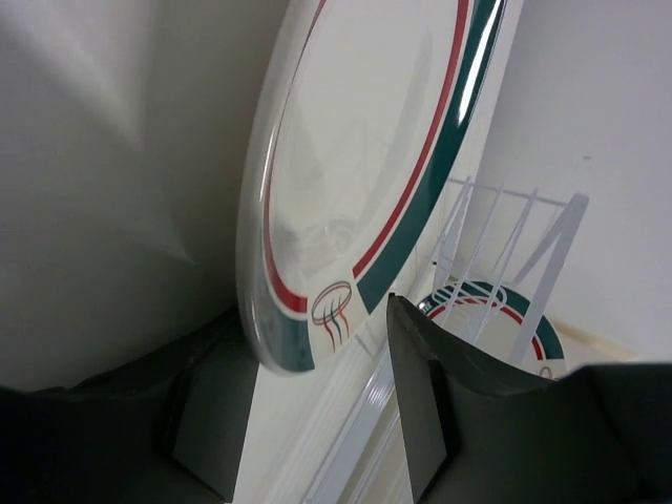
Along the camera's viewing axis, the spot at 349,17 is 11.7 cm out.
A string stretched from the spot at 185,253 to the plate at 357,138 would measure 8.3 cm.
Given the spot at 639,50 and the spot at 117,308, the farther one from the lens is the spot at 639,50.
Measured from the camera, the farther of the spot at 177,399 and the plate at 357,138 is the plate at 357,138.
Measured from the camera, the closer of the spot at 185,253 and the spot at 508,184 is the spot at 185,253.
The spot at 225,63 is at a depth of 8.8 cm.
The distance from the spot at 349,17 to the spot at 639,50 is 45.6 cm.
